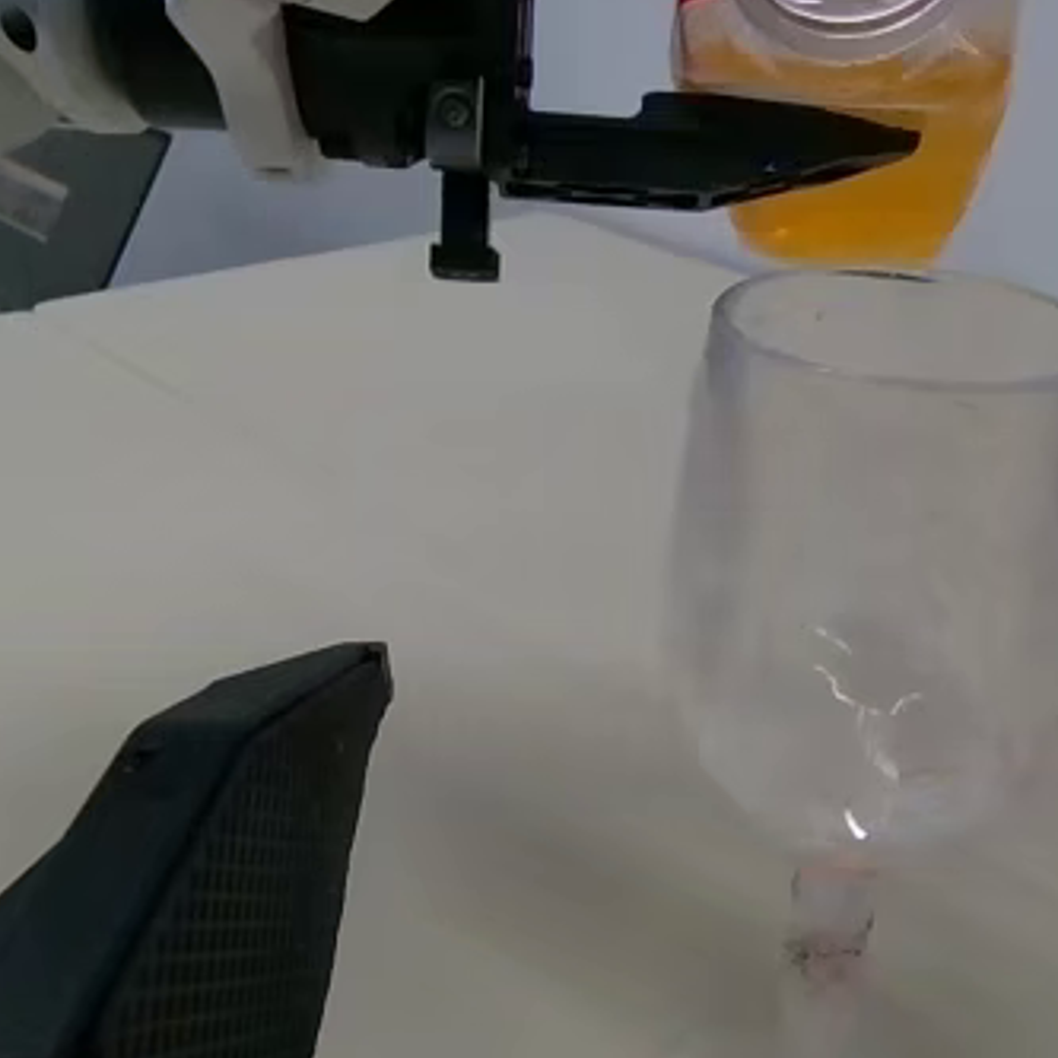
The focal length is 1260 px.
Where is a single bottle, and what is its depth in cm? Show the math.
Location: (853, 27)
Edge pixels: (678, 33), (1011, 33)
Apparent size = 1011 - 678 = 333 px
Real size ~ 5.2 cm
Distance from the camera = focal length * real size / apparent size = 1260 * 5.2 / 333 = 19.7 cm
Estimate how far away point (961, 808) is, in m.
0.19
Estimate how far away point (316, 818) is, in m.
0.09
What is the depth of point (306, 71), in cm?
19.7
